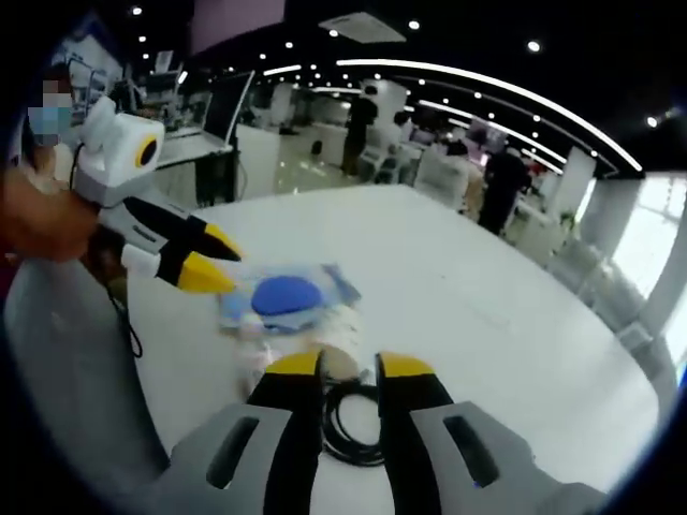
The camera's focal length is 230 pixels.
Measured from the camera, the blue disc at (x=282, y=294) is 346 millimeters away.
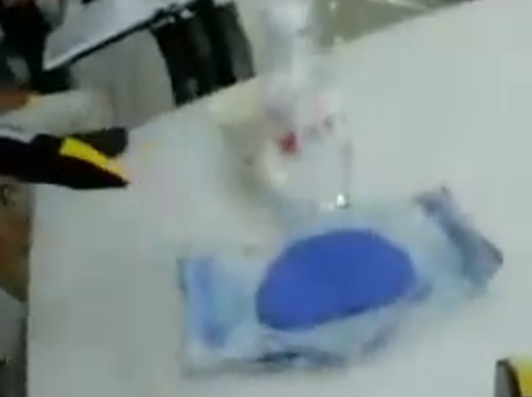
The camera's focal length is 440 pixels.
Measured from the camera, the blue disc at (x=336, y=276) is 296 millimeters away.
